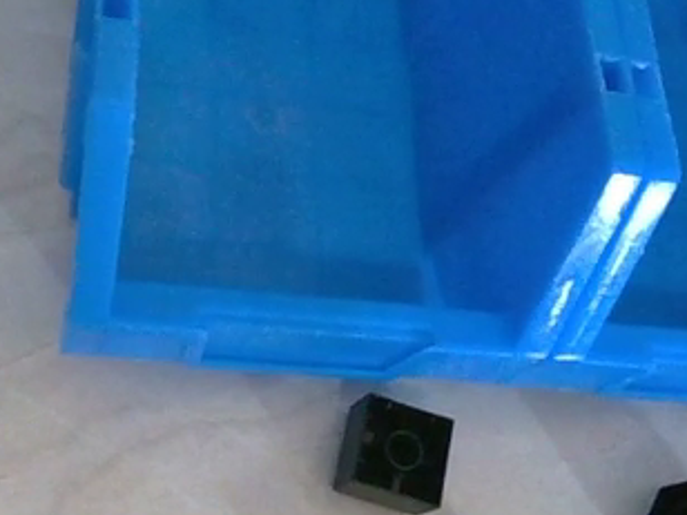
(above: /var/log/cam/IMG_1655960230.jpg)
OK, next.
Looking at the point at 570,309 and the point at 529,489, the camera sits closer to the point at 570,309.
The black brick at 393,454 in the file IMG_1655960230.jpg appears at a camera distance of 296 millimetres.
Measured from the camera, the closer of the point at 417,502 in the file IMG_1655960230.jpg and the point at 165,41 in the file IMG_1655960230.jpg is the point at 417,502 in the file IMG_1655960230.jpg.
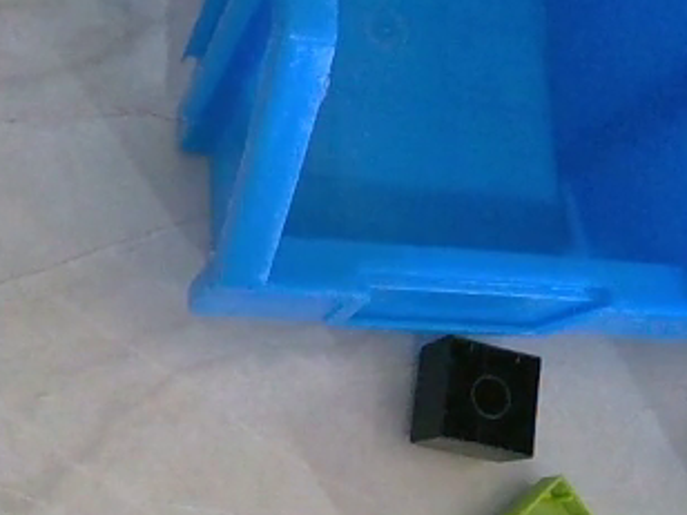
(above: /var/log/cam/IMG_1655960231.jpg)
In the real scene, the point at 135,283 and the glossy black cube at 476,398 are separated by 109 millimetres, point to point.
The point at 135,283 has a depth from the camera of 263 millimetres.
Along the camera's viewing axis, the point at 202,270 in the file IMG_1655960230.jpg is 319 millimetres out.
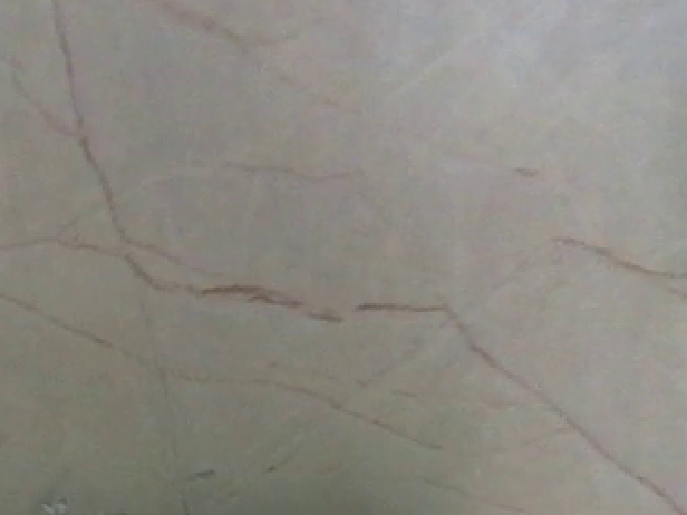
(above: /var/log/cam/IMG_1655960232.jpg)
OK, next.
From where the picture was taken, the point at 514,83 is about 100 millimetres away.
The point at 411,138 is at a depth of 99 millimetres.
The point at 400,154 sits 99 millimetres from the camera.
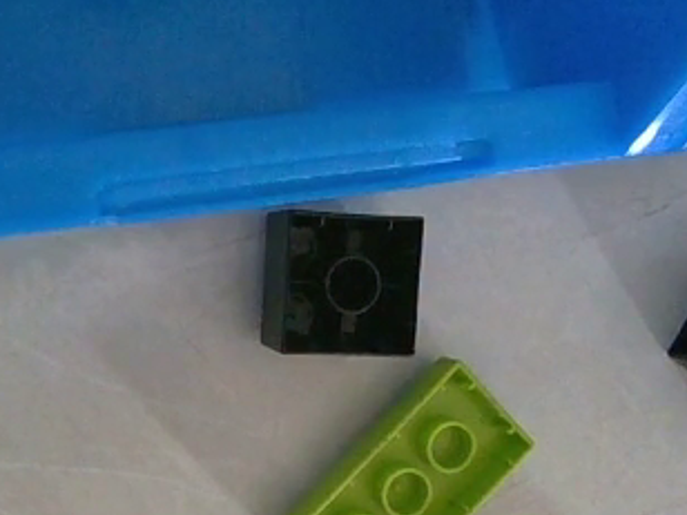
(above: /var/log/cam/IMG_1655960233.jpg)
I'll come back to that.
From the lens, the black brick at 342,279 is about 199 millimetres away.
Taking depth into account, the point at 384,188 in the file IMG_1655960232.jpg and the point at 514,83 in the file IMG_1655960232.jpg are 18 millimetres apart.
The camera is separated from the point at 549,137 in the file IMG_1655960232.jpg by 103 millimetres.
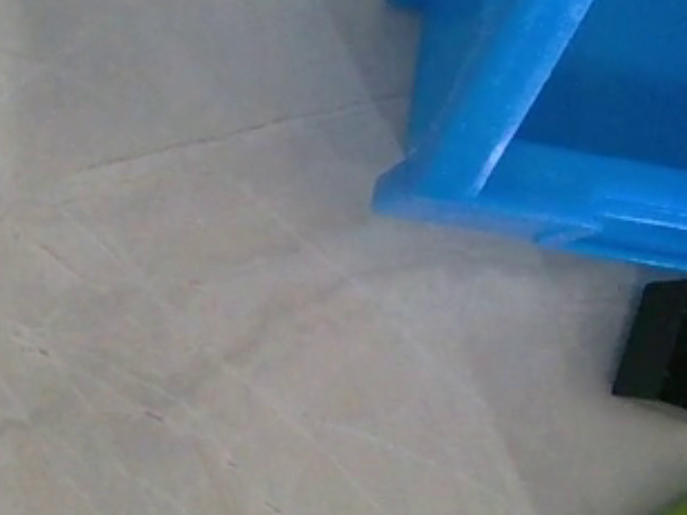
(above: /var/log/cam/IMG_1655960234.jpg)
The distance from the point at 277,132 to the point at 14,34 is 72 millimetres.
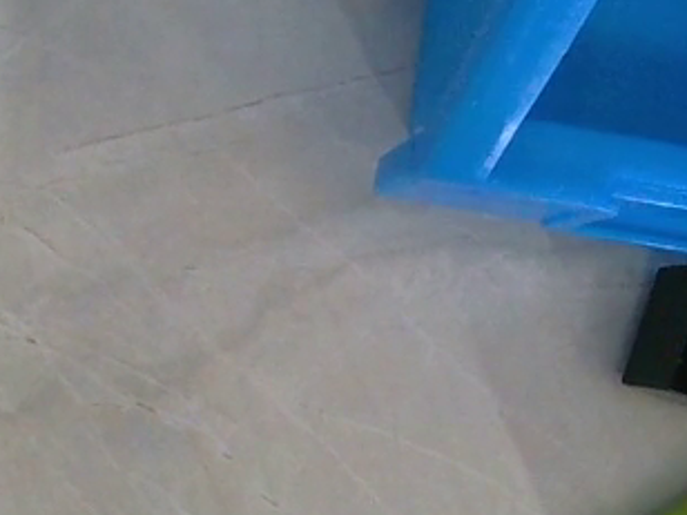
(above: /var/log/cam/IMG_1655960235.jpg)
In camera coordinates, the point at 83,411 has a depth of 205 millimetres.
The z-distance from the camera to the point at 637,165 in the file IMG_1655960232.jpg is 106 millimetres.
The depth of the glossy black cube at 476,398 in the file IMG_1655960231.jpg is 270 millimetres.
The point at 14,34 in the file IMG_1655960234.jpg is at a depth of 218 millimetres.
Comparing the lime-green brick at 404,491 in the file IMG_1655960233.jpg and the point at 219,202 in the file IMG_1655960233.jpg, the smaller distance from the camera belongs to the point at 219,202 in the file IMG_1655960233.jpg.
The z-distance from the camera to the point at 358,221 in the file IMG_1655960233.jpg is 201 millimetres.
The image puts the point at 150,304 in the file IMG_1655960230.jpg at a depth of 251 millimetres.
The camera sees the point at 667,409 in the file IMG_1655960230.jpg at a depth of 371 millimetres.
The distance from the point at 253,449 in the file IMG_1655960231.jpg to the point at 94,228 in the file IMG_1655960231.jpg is 83 millimetres.
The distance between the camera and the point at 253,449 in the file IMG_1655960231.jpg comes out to 262 millimetres.
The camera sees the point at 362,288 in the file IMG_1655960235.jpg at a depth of 225 millimetres.
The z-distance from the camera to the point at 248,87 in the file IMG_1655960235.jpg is 221 millimetres.
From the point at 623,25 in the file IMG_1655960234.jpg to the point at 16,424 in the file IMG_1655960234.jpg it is 194 millimetres.
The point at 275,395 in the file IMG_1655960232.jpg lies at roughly 100 millimetres from the camera.
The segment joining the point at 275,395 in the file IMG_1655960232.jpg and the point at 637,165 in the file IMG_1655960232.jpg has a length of 48 millimetres.
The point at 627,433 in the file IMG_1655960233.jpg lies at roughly 252 millimetres from the camera.
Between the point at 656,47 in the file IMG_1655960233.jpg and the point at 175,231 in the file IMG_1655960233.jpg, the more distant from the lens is the point at 175,231 in the file IMG_1655960233.jpg.
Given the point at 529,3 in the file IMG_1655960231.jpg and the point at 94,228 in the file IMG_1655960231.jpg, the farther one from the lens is the point at 529,3 in the file IMG_1655960231.jpg.
